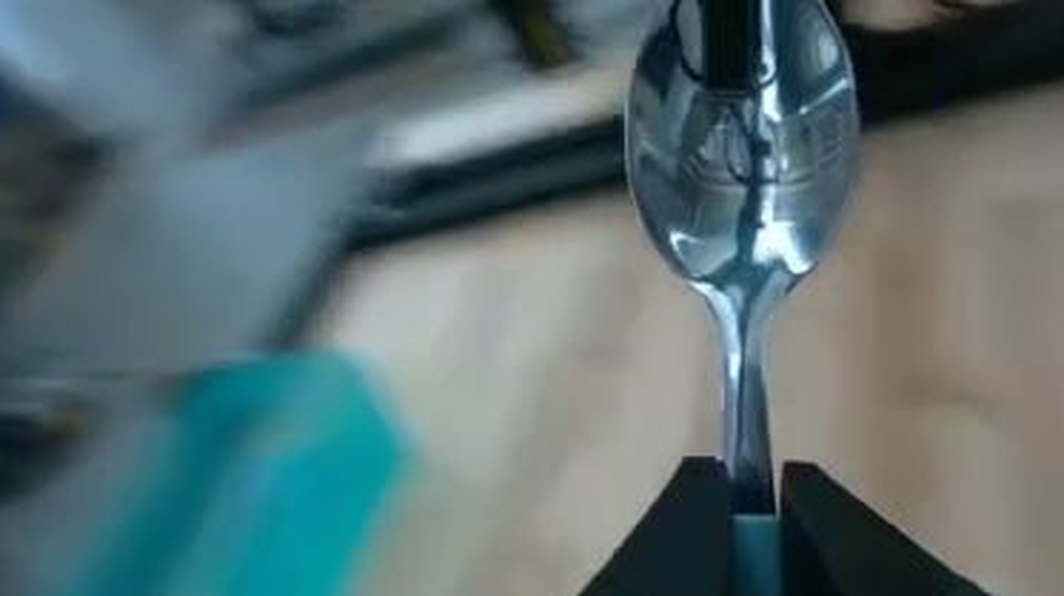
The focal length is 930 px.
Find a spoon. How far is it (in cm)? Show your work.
Location: (745, 115)
Endpoints: (646, 230), (837, 230)
Span in the image = 837 - 646 = 191 px
True span ≈ 2.4 cm
Distance = focal length * true span / span in the image = 930 * 2.4 / 191 = 11.7 cm
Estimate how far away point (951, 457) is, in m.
0.355
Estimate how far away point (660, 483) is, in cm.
40.7
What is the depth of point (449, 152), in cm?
69.6
